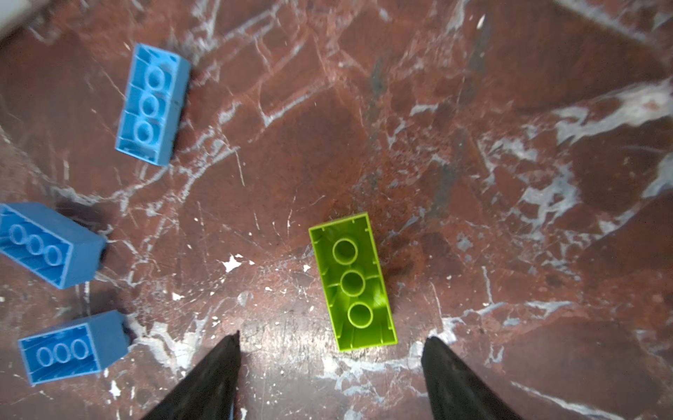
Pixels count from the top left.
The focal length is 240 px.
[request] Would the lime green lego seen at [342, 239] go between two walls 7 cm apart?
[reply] yes
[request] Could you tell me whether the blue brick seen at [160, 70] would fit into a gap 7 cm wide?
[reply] yes
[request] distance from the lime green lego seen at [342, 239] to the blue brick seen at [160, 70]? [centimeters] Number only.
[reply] 14.9
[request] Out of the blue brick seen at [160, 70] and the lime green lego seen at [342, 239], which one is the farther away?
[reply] blue brick
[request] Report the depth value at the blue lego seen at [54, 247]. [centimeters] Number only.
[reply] 15.7
